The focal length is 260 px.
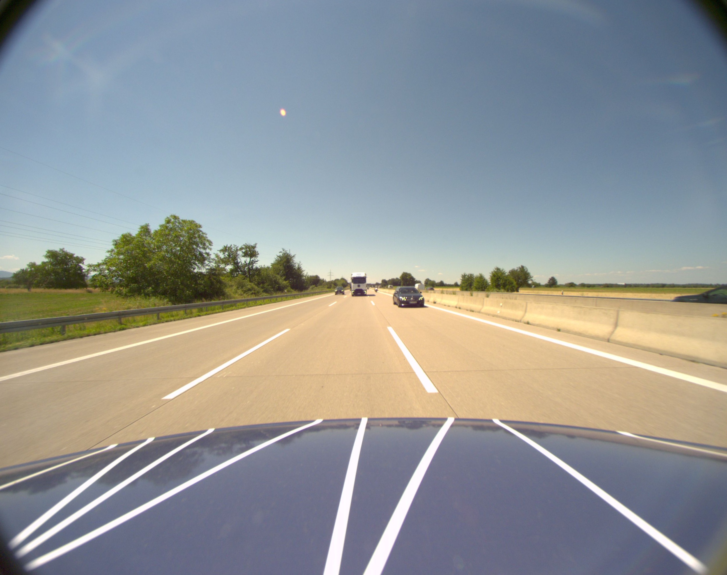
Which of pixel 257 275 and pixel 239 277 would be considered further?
pixel 257 275

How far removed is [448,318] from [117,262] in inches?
1227

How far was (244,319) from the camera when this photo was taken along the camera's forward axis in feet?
45.1

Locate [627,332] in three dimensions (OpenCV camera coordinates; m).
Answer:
(6.20, 0.99, 6.02)

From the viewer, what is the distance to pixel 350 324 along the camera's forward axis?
11.0m

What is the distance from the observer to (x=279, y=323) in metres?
12.1

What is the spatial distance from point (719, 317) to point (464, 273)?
233ft

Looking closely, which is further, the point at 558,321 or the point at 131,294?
the point at 131,294

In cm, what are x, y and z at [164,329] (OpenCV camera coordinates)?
(-861, 169, 1099)

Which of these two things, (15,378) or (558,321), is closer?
(15,378)

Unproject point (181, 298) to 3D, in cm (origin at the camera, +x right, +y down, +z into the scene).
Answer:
(-1798, 75, 2502)

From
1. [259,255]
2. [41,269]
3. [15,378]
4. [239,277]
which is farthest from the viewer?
[41,269]

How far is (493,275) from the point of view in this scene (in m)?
55.9

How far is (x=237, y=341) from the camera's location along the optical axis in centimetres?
816

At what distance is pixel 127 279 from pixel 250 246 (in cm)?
2325

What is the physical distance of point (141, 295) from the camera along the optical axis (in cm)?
2521

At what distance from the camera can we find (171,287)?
25.2m

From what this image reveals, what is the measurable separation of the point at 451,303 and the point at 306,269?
59.8 meters

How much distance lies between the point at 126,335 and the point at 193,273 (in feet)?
74.8

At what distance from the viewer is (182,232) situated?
27877 millimetres

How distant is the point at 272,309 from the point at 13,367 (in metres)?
14.0

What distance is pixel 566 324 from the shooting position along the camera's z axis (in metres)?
7.85

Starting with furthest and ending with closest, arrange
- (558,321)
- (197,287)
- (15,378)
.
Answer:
(197,287) → (558,321) → (15,378)
